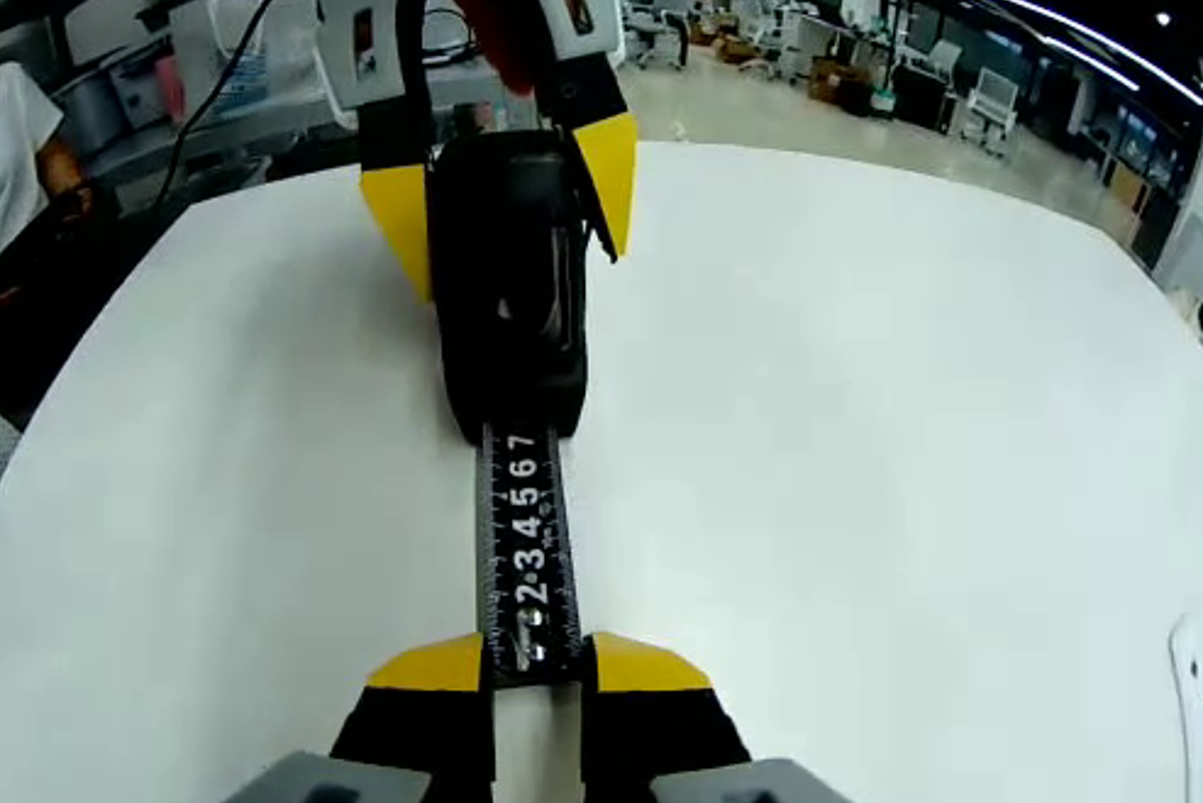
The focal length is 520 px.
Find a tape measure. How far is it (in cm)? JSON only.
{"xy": [530, 628], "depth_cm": 11.8}
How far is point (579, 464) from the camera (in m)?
0.166
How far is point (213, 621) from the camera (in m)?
0.125
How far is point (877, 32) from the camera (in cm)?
314.7
